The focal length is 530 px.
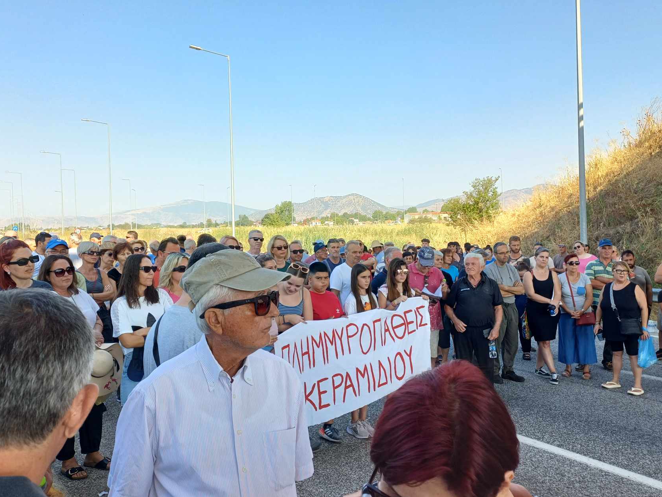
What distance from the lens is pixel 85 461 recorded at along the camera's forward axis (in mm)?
4970

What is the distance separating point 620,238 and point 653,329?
7957 millimetres

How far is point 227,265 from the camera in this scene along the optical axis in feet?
7.89

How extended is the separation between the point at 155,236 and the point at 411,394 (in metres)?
51.3

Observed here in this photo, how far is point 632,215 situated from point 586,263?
10709 mm

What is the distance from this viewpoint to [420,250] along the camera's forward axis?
8.37m

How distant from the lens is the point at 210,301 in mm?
2340

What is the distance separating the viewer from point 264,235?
151ft

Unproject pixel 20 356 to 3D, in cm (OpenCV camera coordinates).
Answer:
(-70, 24, 120)

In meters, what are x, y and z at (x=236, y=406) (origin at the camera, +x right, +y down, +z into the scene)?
(-0.38, 0.64, 2.15)

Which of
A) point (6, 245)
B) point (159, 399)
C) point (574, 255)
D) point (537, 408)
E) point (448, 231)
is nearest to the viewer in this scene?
point (159, 399)

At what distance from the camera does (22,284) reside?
5023 mm

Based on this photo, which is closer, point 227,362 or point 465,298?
point 227,362

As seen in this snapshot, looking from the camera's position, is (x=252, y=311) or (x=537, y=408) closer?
(x=252, y=311)

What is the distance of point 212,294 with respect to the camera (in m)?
2.35

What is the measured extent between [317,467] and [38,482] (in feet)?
13.4

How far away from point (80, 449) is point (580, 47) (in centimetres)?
1535

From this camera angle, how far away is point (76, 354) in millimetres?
1322

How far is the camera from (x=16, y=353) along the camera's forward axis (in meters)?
1.20

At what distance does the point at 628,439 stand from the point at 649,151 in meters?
18.2

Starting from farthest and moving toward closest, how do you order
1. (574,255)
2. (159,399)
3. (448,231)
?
(448,231) → (574,255) → (159,399)

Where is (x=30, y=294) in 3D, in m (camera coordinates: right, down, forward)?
(-0.75, 0.12, 1.33)

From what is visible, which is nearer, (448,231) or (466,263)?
(466,263)
